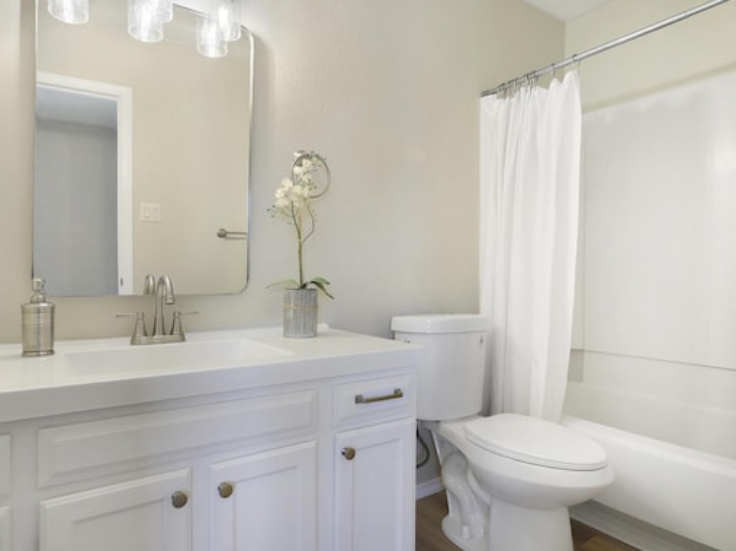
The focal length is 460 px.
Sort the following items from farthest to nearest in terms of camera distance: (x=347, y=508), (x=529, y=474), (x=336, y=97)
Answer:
(x=336, y=97) > (x=529, y=474) > (x=347, y=508)

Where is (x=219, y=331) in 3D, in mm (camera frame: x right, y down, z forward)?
(-505, 190, 1542)

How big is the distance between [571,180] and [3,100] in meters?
1.95

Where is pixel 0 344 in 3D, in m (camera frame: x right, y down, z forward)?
(-0.98, 0.18, 1.20)

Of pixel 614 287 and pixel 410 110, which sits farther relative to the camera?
pixel 614 287

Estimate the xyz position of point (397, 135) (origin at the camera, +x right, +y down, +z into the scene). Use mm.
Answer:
(125, -616, 2009)

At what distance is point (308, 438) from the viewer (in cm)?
115

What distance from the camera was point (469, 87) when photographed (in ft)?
7.42

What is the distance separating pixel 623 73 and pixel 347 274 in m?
1.87

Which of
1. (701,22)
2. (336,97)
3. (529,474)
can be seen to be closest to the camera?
(529,474)

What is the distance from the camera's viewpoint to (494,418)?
1.81 meters

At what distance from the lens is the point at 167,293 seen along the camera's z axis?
4.57ft

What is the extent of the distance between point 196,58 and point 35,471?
4.16ft

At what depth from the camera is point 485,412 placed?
7.27 feet

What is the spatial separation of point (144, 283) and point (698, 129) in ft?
8.02

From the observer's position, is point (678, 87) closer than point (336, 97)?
No

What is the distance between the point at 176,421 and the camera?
0.95 meters

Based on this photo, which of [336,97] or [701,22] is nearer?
[336,97]

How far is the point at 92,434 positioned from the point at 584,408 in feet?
7.92

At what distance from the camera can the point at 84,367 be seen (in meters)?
1.18

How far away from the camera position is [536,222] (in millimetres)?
1991

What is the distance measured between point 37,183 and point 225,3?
0.83 meters

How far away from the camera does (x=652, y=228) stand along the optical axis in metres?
2.31
